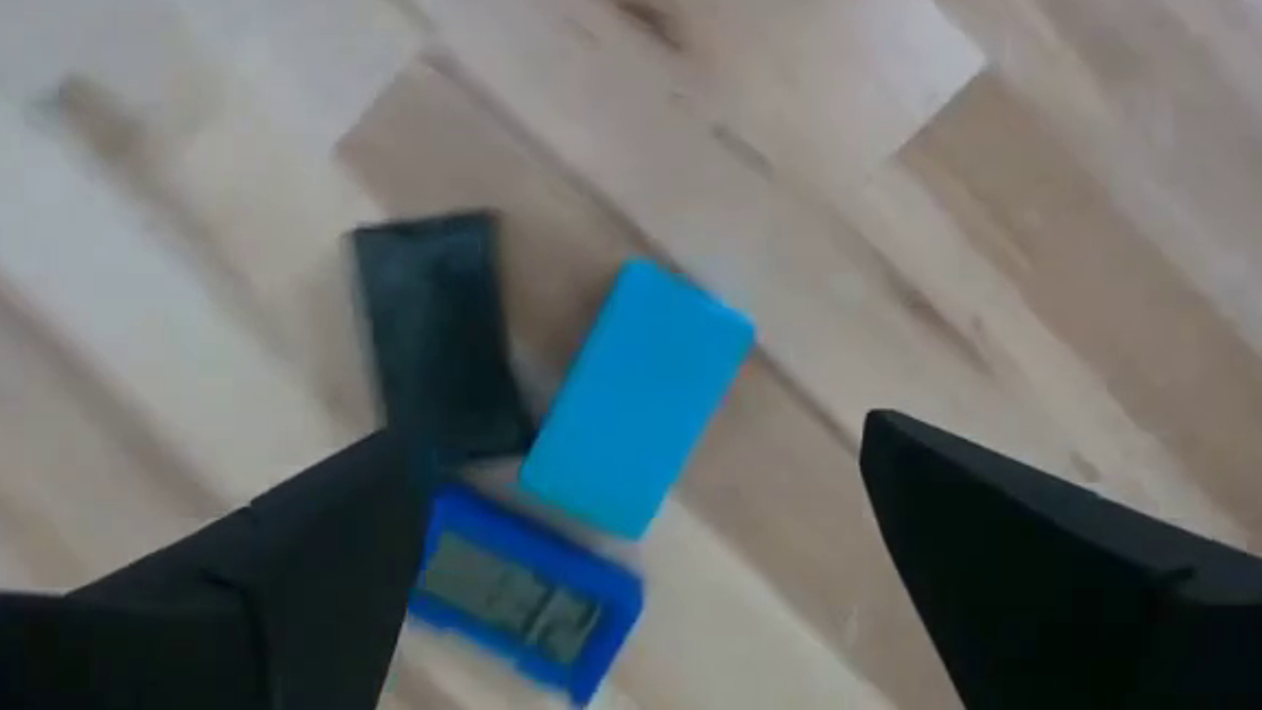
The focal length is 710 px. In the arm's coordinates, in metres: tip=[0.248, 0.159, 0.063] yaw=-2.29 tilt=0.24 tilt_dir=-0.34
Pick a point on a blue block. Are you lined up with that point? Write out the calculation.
Blue block: at (658, 361)
Going straight down, the gripper lands at: (665, 360)
Offset right in the image: about -0.001 m
Offset up in the image: about 0.000 m
Image right, in the arm's axes = (cos(yaw), sin(yaw)) = (cos(-2.29), sin(-2.29)) = (-0.659, -0.752)
Image up, in the arm's axes = (-sin(yaw), cos(yaw)) = (0.752, -0.659)
Move = offset right * image right + offset up * image up = -0.001 * (-0.659, -0.752) + 0.000 * (0.752, -0.659) = (0.001, 0.001) m
Target = tip + move = (0.248, 0.159) + (0.001, 0.001) = (0.249, 0.160) m
Length of the move = sqrt(0.001^2 + 0.001^2) = 0.001 m
Lined up (within 0.02 m)? 0.001 < 0.02, so yes
